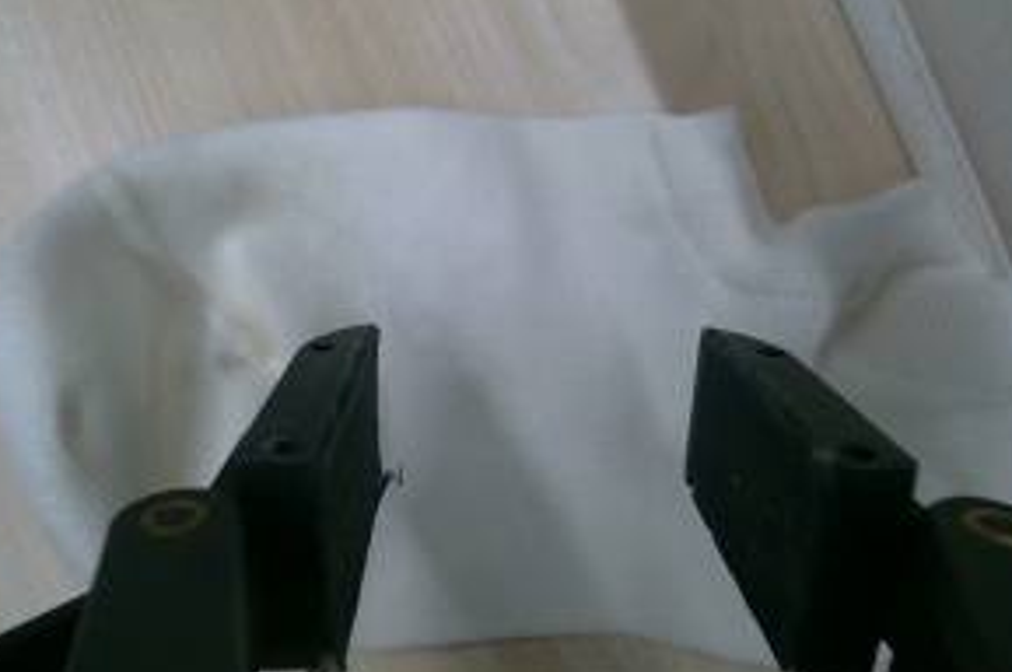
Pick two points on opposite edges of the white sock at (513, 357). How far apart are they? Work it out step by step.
Physical size ≈ 8.5 cm
Edges: (505, 634), (520, 120)
Size in the image = √((520 − 505)² + (634 − 120)²) = 514 px
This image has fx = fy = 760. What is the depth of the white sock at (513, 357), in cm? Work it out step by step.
Distance = focal length × physical size / size in the image = 760 × 8.5 / 514 = 12.6 cm
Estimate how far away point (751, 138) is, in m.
0.129
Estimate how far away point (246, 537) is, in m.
0.069
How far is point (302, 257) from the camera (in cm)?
12.7
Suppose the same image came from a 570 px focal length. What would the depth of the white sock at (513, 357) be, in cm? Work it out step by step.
Distance = focal length × physical size / size in the image = 570 × 8.5 / 514 = 9.4 cm
